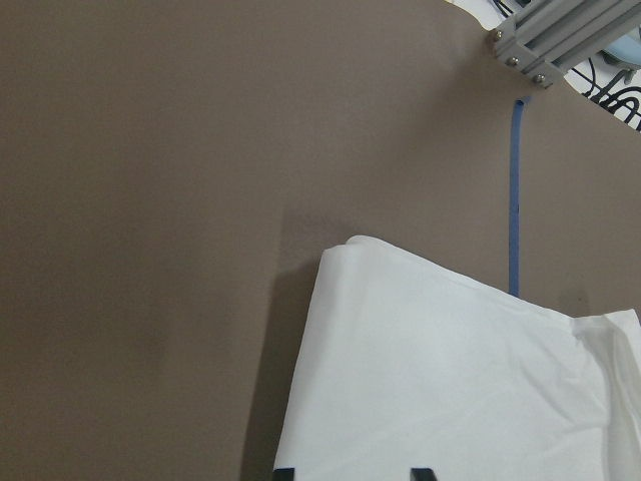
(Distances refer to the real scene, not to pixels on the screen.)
The spot at pixel (505, 73) and the spot at pixel (321, 42) sit about 18.2cm from each other.
The photo places the spot at pixel (505, 73) at a depth of 40.4cm.
The depth of the spot at pixel (616, 370) is 36.6cm.
In camera coordinates, the spot at pixel (297, 276) has a depth of 26.2cm.
The estimated distance from the spot at pixel (622, 401) to the spot at pixel (509, 175) is 19.5cm.
The spot at pixel (321, 42) has a depth from the camera of 31.8cm.
